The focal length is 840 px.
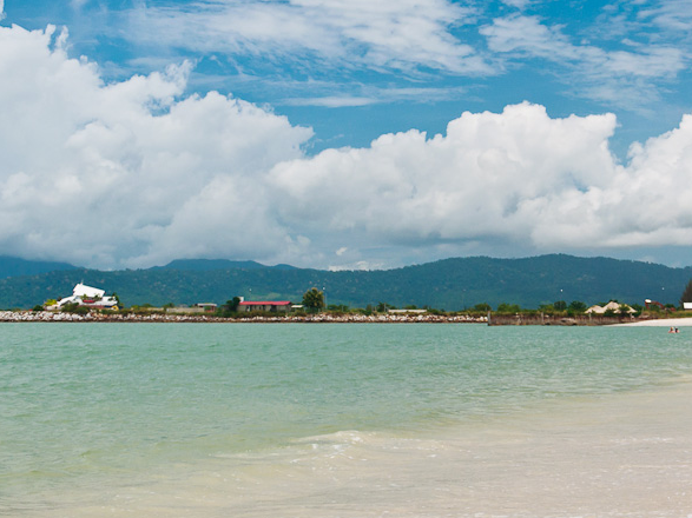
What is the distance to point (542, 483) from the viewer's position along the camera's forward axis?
8664 mm

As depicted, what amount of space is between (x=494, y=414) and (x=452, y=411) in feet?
3.83

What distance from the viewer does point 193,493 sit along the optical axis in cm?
959

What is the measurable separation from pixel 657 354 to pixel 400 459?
99.5 ft

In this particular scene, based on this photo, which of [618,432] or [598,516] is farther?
[618,432]

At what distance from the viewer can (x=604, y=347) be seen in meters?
52.8

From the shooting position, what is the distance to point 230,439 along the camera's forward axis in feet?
47.0

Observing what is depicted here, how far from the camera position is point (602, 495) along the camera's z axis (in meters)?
7.76

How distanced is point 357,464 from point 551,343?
58.0 m

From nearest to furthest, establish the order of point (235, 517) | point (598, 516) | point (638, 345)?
point (598, 516) < point (235, 517) < point (638, 345)

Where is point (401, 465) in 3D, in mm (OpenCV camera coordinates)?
(727, 2619, 10740)

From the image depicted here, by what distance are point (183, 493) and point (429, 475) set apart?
108 inches

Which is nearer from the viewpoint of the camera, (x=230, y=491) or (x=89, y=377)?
(x=230, y=491)

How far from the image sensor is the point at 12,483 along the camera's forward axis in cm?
1091

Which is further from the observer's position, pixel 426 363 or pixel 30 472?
pixel 426 363

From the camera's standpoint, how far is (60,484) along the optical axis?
35.2 feet

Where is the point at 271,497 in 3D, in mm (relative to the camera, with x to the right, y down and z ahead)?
(-747, 2505, 9095)

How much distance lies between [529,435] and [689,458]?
3771 millimetres

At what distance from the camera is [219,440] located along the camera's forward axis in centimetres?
1425

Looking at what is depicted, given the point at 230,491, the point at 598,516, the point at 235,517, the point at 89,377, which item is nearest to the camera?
the point at 598,516

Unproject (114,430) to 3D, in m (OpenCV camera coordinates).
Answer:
(-4.17, 3.15, 16.26)

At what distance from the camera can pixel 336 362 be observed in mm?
39877

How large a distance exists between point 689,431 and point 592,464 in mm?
3178
